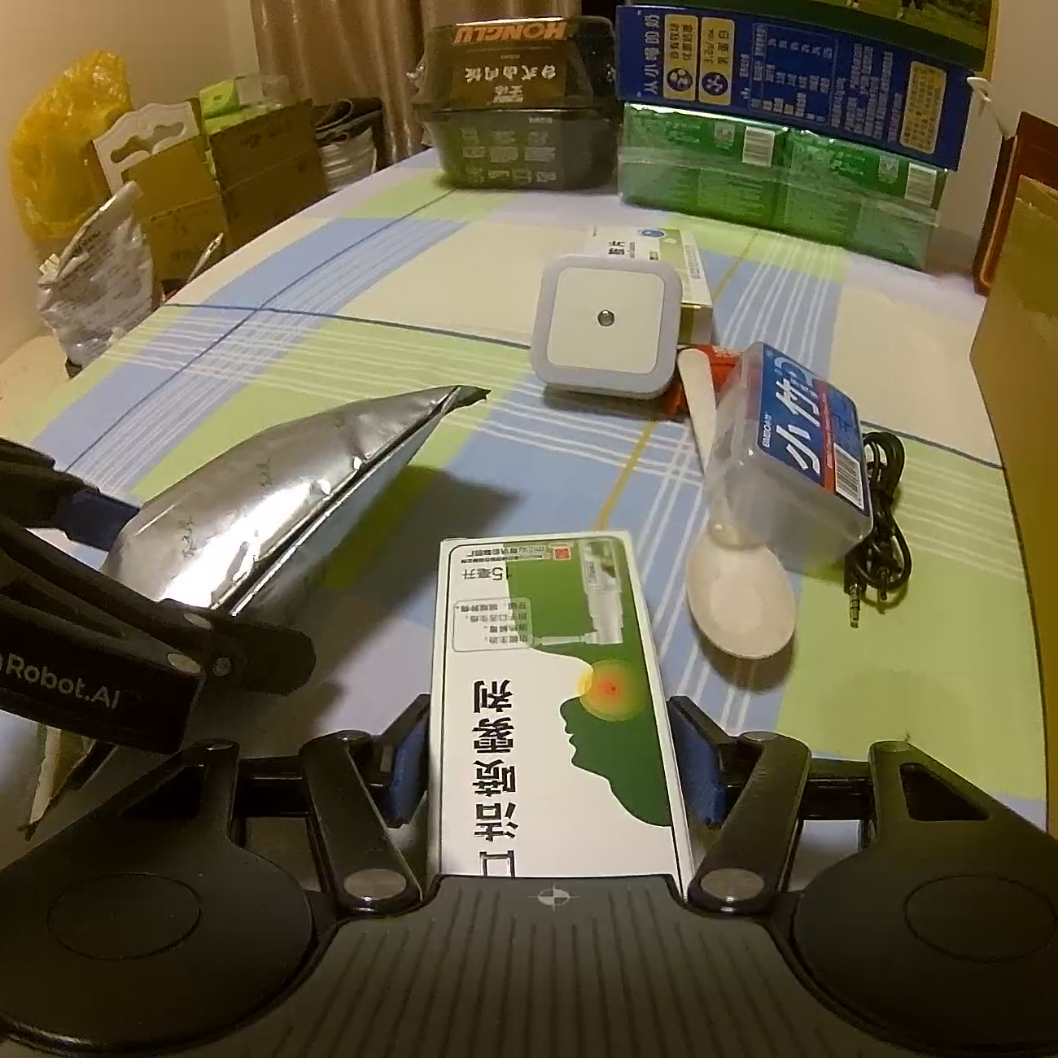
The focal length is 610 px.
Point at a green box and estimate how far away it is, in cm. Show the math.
Location: (554, 676)
Edges: (430, 712), (666, 712)
Size in the image = 666 - 430 = 236 px
True size ≈ 4.9 cm
Depth = focal length * true size / size in the image = 610 * 4.9 / 236 = 12.7 cm
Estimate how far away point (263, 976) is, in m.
0.041
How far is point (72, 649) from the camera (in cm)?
7.5
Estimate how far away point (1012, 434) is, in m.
0.229
